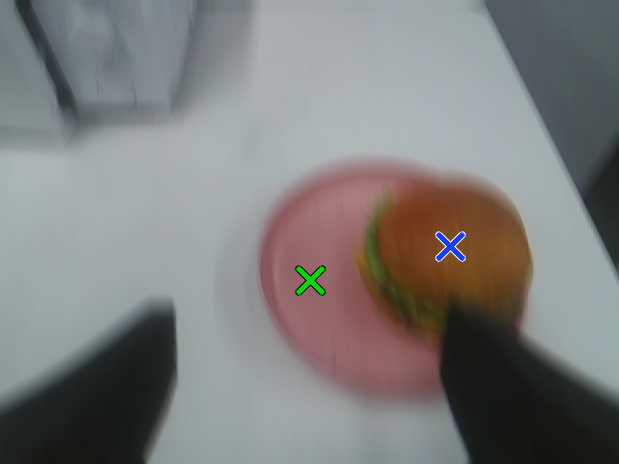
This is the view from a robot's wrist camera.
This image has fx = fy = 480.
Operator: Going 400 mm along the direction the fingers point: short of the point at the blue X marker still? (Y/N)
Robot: N
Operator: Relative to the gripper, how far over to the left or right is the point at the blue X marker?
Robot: right by 93 mm
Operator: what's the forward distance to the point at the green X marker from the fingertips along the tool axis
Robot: roughly 248 mm
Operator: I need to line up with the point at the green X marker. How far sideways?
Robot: right by 6 mm
